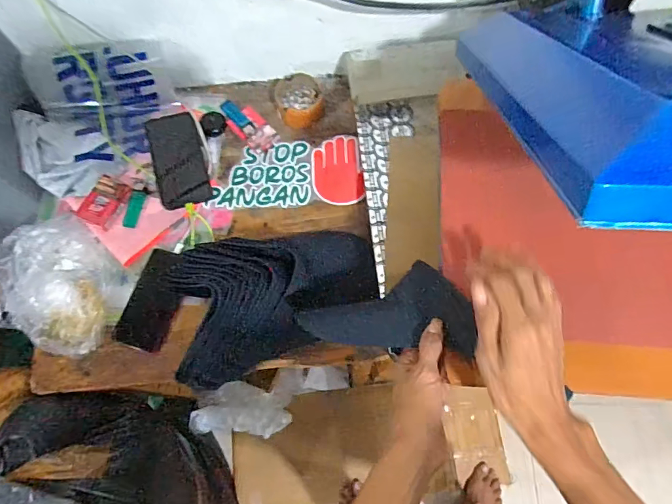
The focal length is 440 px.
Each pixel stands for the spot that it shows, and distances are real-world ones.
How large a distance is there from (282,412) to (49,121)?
0.928 m

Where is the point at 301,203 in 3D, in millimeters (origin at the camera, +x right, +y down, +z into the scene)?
(-57, -81, 736)

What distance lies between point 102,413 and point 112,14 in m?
0.630

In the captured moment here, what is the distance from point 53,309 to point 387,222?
498 mm

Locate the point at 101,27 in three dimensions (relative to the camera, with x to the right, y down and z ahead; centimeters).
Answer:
(-37.4, -35.9, 69.6)

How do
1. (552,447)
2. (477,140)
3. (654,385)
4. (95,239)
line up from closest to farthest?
1. (552,447)
2. (477,140)
3. (654,385)
4. (95,239)

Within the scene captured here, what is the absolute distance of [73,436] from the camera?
2.088 ft

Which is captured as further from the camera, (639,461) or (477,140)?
(639,461)

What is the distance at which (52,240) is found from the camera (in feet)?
2.076

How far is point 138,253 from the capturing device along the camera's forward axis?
70.6cm

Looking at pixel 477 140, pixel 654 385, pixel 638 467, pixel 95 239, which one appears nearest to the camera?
pixel 477 140

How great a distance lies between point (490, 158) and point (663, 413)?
118.8cm

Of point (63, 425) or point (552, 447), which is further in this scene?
point (63, 425)

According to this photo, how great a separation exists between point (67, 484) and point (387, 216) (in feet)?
1.893

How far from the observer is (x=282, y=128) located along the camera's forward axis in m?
0.826

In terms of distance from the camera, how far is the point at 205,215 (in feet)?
2.368

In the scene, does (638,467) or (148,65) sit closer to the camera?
(148,65)

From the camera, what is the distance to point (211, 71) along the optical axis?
2.735ft

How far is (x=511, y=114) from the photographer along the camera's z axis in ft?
1.616

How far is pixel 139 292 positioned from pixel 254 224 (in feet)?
0.678

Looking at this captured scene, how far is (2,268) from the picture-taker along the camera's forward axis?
0.638m

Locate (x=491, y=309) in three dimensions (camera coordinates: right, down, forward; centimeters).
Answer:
(13.2, 4.8, 36.9)

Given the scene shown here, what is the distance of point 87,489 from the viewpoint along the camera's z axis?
1.953 feet
